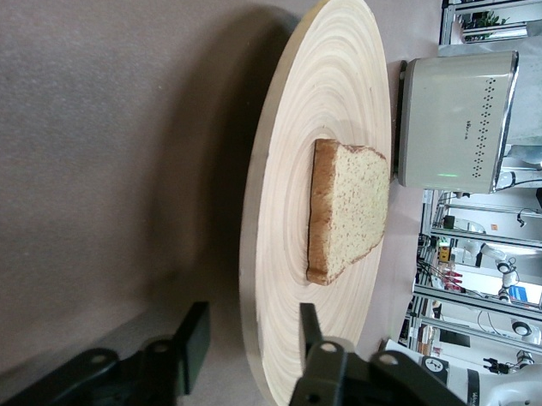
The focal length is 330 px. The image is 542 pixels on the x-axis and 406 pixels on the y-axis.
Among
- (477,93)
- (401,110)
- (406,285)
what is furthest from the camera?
(406,285)

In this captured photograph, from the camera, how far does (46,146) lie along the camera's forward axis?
0.107m

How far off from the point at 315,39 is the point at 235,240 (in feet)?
0.411

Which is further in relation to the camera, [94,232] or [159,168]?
[159,168]

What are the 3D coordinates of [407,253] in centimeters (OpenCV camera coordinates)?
(44.8, 16.7, 107.8)

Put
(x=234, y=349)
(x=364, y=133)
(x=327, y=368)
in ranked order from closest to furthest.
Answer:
(x=327, y=368)
(x=234, y=349)
(x=364, y=133)

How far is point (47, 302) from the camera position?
11.2 cm

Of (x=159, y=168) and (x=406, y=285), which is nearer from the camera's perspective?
(x=159, y=168)

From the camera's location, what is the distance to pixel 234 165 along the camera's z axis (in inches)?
7.69

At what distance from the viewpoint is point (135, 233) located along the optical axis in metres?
0.140

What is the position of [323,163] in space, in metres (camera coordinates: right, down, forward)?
(0.041, -0.031, 0.258)

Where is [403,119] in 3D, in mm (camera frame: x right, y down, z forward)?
(251, -158, 627)

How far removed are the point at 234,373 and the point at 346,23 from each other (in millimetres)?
248

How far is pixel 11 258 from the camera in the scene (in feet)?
0.333

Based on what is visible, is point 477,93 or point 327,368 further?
point 477,93

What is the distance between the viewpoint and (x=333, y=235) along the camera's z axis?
26.9cm

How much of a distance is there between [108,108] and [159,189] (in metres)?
0.040

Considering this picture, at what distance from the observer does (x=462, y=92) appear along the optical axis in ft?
1.845

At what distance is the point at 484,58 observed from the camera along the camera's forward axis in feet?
1.794

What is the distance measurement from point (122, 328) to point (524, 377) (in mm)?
885

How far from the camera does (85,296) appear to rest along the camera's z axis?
0.123 metres

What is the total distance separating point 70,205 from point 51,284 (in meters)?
0.027
